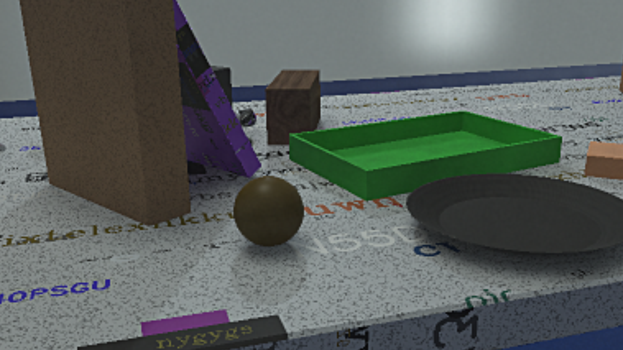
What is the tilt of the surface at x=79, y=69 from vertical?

0 deg

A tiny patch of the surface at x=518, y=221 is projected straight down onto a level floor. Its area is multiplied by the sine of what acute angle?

90 deg

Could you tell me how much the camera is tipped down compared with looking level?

17 deg

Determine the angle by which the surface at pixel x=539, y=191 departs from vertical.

64 deg

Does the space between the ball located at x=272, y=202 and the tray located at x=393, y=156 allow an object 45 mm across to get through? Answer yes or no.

Yes

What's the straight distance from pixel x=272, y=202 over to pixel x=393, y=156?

207 mm

